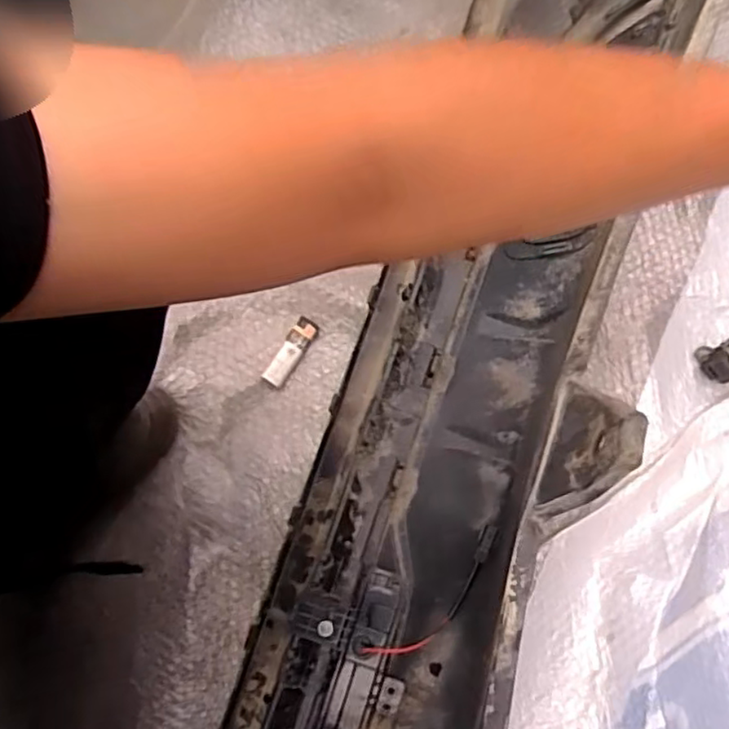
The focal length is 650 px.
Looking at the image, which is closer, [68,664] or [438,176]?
[438,176]

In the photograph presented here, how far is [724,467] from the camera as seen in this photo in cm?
63.5

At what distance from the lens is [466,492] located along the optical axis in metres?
0.615

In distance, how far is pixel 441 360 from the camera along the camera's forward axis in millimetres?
664

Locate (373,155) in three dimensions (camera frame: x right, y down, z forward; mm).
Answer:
(4, -70, 227)

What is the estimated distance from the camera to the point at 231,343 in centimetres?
69.5

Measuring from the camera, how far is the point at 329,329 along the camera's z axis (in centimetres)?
69.3

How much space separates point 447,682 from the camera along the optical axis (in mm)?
546

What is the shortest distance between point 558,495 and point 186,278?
288mm

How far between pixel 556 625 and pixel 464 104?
1.722ft

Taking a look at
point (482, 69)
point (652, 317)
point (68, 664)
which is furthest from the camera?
point (652, 317)

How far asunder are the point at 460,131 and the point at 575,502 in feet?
0.875

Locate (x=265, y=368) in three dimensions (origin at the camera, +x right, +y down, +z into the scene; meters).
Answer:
(-0.101, 0.007, 0.676)

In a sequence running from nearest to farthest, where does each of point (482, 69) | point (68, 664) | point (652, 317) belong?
point (482, 69)
point (68, 664)
point (652, 317)

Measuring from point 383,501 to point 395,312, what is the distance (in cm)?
19.2

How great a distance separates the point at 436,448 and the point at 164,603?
298 millimetres

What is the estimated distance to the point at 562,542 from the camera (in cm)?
60.7

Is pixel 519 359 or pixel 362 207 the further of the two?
pixel 519 359

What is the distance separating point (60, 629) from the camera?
60.6 cm

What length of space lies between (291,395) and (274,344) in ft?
0.186

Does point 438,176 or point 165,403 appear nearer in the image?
point 438,176

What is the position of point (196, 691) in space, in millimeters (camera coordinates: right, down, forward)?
(-153, 301, 582)

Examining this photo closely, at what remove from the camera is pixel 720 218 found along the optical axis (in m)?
0.715
